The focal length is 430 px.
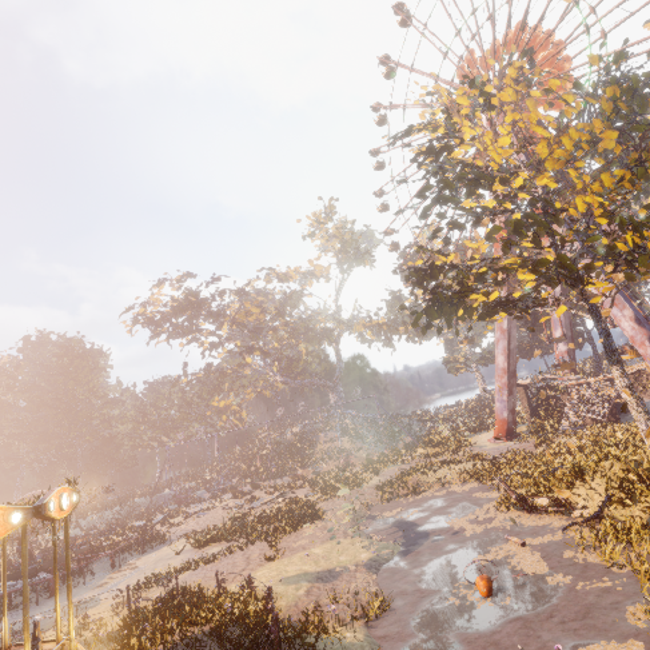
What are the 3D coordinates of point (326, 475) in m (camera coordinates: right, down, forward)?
(0.36, 13.35, 40.21)

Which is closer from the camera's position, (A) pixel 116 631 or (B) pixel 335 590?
(B) pixel 335 590

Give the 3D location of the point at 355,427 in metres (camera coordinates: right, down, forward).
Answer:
(4.15, 12.54, 54.92)

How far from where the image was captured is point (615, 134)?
1366 cm

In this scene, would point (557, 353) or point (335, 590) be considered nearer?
point (335, 590)

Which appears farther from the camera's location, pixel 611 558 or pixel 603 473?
pixel 603 473

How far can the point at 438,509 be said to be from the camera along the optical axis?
22.1 meters

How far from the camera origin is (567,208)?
522 inches

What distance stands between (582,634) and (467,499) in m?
13.0

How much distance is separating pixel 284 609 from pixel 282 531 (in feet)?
31.1

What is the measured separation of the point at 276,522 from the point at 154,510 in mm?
25702

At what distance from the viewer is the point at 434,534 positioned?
18544 mm

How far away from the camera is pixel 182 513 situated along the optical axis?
41449mm

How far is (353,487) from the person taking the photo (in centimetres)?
2959

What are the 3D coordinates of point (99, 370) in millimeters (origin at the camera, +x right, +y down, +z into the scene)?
(-41380, 7774, 83998)

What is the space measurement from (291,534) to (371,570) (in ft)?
23.8

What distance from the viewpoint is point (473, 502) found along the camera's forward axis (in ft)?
70.8

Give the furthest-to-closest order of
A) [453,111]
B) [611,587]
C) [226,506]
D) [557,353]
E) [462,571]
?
1. [226,506]
2. [557,353]
3. [453,111]
4. [462,571]
5. [611,587]

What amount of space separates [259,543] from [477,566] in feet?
38.9

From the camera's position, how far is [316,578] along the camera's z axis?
16.4 metres

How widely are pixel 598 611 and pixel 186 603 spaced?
12.3 m

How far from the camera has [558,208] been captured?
546 inches

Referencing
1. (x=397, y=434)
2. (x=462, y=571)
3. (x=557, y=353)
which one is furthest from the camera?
(x=397, y=434)
